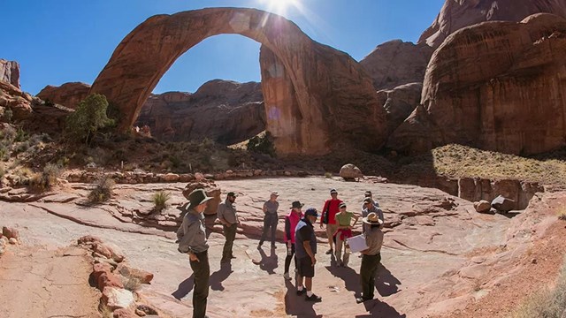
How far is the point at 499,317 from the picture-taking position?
329 centimetres

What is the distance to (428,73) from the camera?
123 ft

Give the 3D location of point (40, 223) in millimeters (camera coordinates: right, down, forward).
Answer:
(-5420, 1451, 8125)

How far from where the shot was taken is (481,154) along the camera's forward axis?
30672mm

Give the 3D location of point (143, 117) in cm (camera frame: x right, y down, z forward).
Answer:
(-2356, -696, 6156)

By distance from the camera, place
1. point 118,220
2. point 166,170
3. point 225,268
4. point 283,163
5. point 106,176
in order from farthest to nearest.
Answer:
point 283,163
point 166,170
point 106,176
point 118,220
point 225,268

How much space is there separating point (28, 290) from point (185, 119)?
58.5m

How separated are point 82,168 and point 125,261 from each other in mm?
12138

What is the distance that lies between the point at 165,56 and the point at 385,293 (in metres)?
29.0

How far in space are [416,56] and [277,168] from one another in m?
42.4

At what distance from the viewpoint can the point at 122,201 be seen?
1070cm

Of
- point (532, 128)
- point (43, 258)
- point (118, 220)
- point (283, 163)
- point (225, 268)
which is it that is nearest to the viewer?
point (43, 258)

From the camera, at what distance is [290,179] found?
17484mm

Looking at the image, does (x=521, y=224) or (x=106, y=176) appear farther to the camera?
(x=106, y=176)

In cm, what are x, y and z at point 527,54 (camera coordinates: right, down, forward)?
(2144, -919, 3191)

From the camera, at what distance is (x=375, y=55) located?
58.7m

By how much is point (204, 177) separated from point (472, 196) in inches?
803

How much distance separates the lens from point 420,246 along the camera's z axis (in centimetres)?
945

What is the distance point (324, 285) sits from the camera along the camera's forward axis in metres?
6.73

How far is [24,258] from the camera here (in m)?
5.59

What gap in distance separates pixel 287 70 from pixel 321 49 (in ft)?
14.4

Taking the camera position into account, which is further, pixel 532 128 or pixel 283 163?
pixel 532 128

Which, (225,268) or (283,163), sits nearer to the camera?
(225,268)
